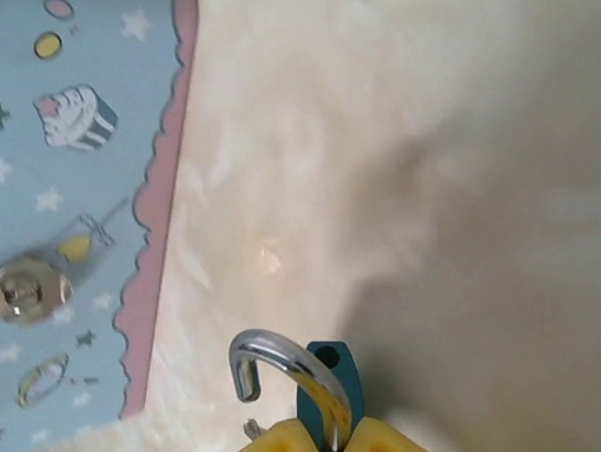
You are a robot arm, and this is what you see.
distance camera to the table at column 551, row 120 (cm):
7.2
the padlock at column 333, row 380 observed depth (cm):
8.7
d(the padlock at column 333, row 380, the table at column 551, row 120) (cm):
5.1
